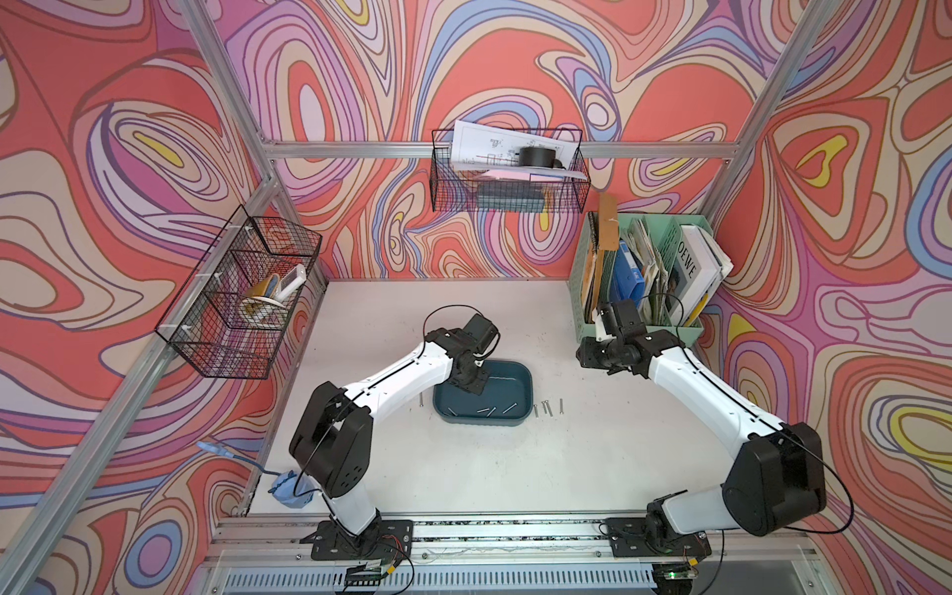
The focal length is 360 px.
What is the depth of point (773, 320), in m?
0.82
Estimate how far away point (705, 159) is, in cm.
95.2
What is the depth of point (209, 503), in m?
0.75
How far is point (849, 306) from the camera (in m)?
0.65
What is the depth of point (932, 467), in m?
0.54
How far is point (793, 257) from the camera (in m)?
0.77
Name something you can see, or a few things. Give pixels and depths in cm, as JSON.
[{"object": "aluminium base rail", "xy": [242, 551], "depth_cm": 74.4}, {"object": "brown cardboard folder", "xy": [608, 216], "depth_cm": 89.1}, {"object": "white book in organizer", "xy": [701, 267], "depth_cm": 88.9}, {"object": "aluminium rear cross bar", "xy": [697, 148], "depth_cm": 93.2}, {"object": "white paper sheets in basket", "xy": [484, 152], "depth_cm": 88.2}, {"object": "white tube in left basket", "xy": [297, 275], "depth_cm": 75.9}]
